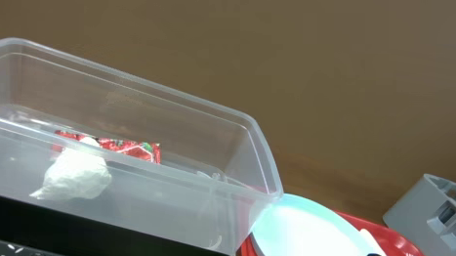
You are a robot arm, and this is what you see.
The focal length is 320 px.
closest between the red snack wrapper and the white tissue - the white tissue
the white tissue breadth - 5.3 centimetres
